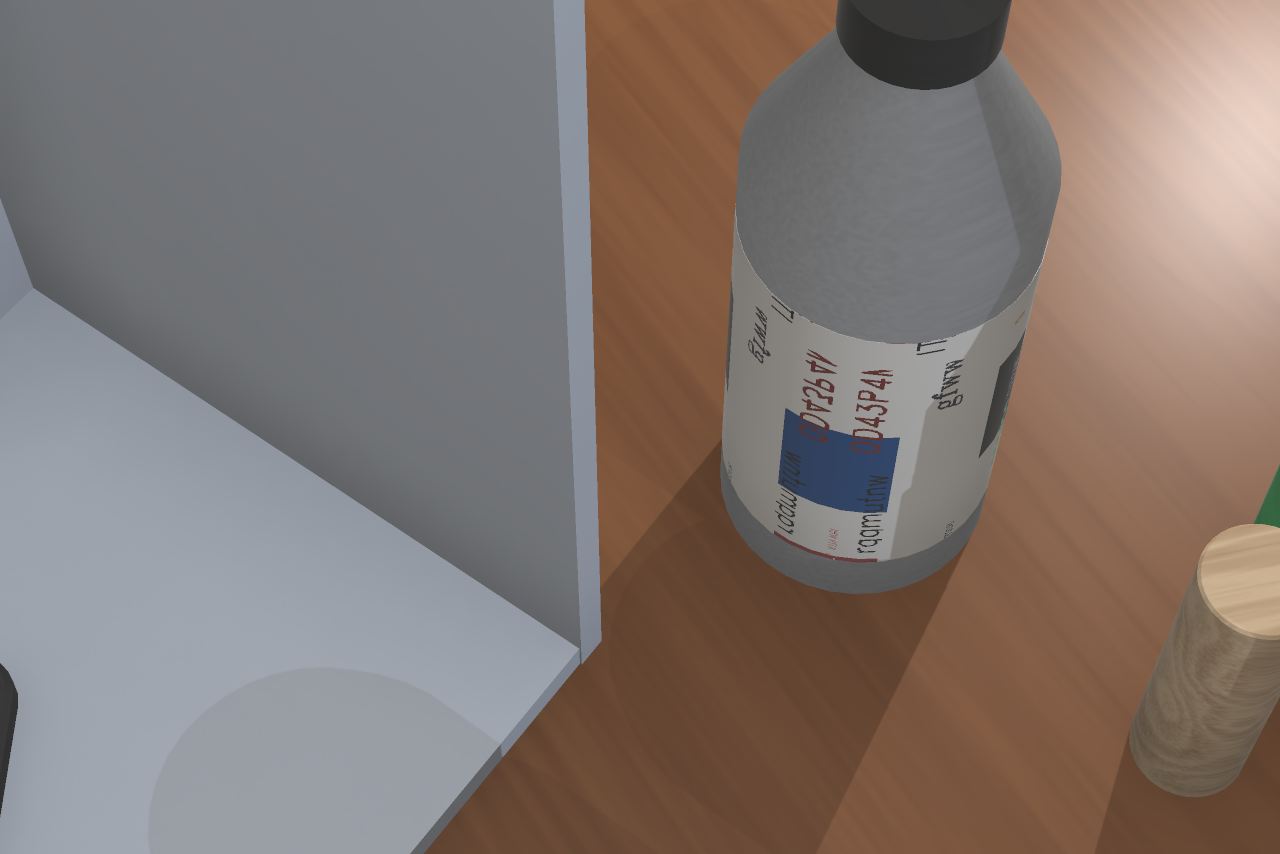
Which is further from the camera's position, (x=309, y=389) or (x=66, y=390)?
(x=66, y=390)

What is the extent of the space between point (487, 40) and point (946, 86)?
0.300 ft

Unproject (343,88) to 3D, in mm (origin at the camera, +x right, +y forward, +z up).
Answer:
(-50, 410, 57)

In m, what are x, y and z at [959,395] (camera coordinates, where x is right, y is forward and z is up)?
(0.064, 0.480, 0.006)

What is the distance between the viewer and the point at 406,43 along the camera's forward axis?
0.386 meters

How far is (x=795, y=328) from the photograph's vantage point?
0.467 metres

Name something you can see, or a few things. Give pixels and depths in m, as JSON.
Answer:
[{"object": "bottle", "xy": [881, 291], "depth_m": 0.445}]

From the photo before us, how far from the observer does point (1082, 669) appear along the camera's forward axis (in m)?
0.535

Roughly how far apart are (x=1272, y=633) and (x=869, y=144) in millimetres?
121

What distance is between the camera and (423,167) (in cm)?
41.3

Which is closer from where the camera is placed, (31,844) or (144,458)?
(31,844)

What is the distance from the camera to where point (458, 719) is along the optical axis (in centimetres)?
52.1

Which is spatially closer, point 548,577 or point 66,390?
point 548,577

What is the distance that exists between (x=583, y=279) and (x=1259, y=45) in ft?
0.930

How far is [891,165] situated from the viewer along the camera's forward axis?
17.01 inches

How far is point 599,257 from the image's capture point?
0.594 m

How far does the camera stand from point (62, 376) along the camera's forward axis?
567 mm

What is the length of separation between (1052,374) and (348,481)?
16.9cm
